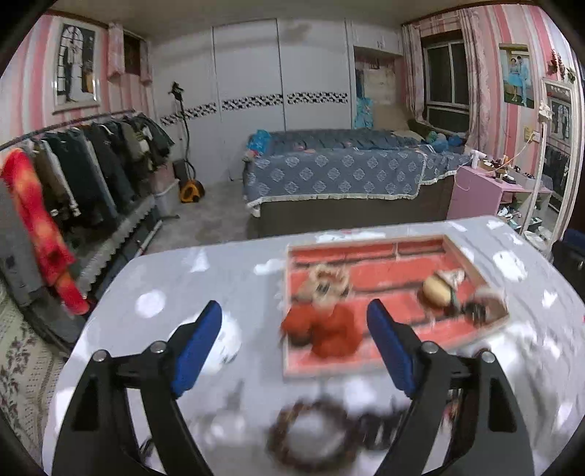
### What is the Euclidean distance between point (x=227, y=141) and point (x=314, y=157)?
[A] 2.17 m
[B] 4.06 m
[A]

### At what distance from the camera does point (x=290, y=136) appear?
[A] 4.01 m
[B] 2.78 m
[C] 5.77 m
[B]

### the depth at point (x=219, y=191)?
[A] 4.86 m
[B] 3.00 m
[B]

